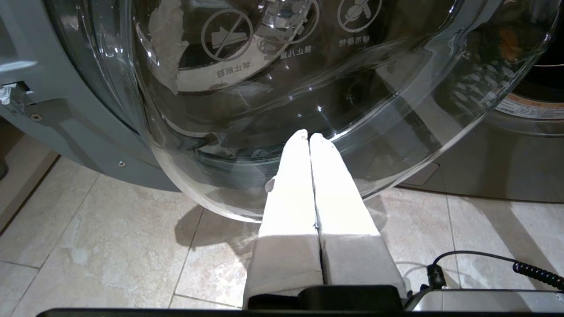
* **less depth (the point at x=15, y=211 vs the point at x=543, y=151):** point at x=543, y=151
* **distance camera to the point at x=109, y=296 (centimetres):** 71.3
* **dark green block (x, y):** no dark green block visible
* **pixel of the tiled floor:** x=87, y=229
